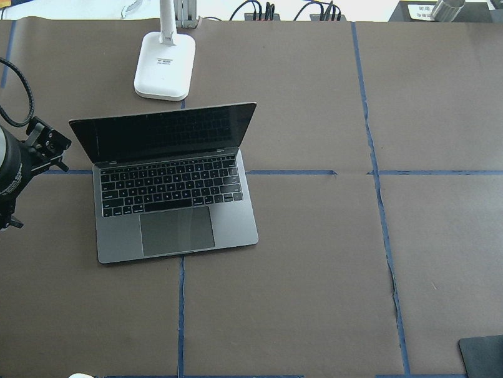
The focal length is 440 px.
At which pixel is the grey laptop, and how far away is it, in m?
(132, 157), 0.895 m
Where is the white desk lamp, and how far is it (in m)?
(164, 69), 0.965 m
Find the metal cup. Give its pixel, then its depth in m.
(447, 10), 1.079 m
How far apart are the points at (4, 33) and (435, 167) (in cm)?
100.6
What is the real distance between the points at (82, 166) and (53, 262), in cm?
20.7
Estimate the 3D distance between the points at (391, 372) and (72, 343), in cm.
56.1
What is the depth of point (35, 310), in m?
0.793
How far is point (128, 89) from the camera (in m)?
0.971
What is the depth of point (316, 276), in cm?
82.3
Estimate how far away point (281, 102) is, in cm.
96.4
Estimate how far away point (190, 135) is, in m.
0.900
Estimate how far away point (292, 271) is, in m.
0.825
